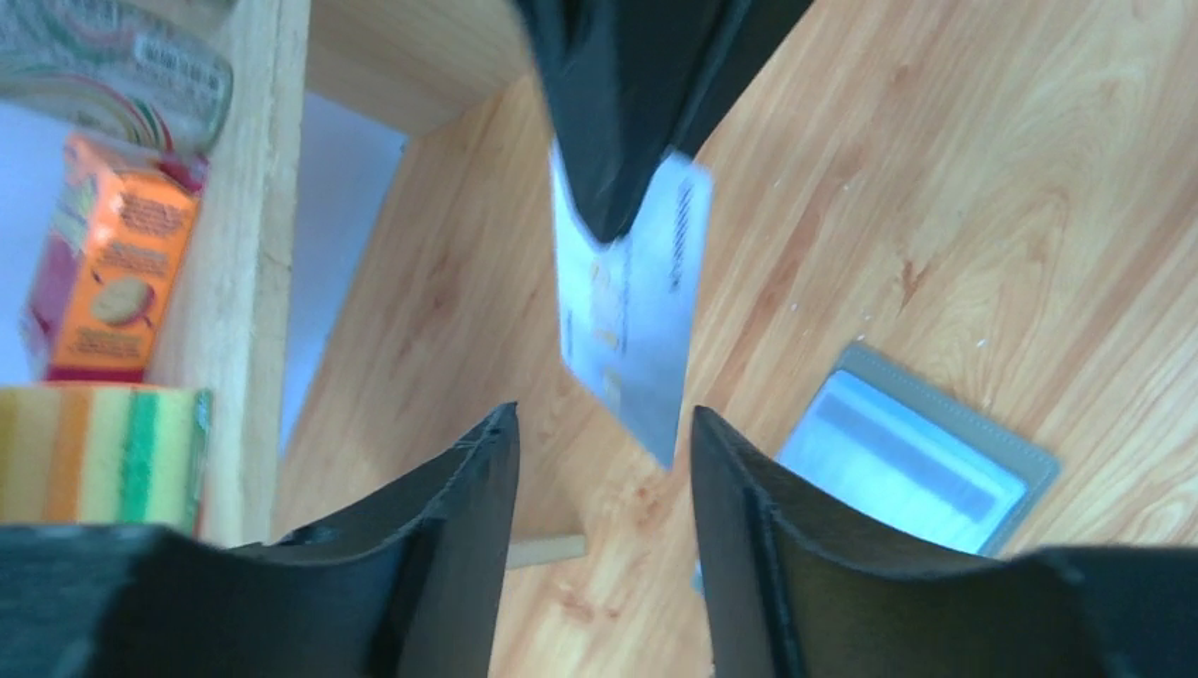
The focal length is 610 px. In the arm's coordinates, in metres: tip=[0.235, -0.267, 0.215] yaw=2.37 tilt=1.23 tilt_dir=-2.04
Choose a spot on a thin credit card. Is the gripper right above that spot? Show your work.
Thin credit card: at (630, 278)
Spot straight below the gripper: (651, 424)
Offset right in the image ≈ 0.016 m, after correcting for the viewing angle (in raw pixels, the point is left of the landing spot)
Offset up in the image ≈ 0.029 m
Image right, in the arm's axes = (cos(yaw), sin(yaw)) = (cos(2.37), sin(2.37)) = (-0.717, 0.697)
Image up, in the arm's axes = (-sin(yaw), cos(yaw)) = (-0.697, -0.717)
Move = offset right × image right + offset up × image up = 0.016 × (-0.717, 0.697) + 0.029 × (-0.697, -0.717) = (-0.032, -0.010) m
New position = tip + move = (0.235, -0.267) + (-0.032, -0.010) = (0.203, -0.277) m
Length of the move = √((-0.032)² + (-0.010)²) = 0.034 m
Lined up (within 0.02 m)? 0.034 ≥ 0.02, so no
